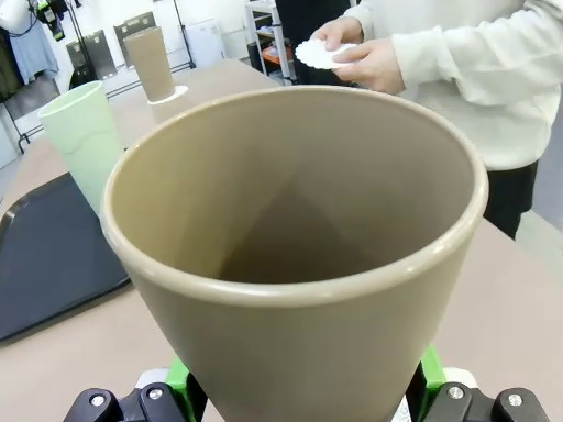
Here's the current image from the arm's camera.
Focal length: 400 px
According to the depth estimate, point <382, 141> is 4.3 in from the camera.
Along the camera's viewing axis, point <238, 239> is 5.2 in out.
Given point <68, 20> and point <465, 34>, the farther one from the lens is point <68, 20>.
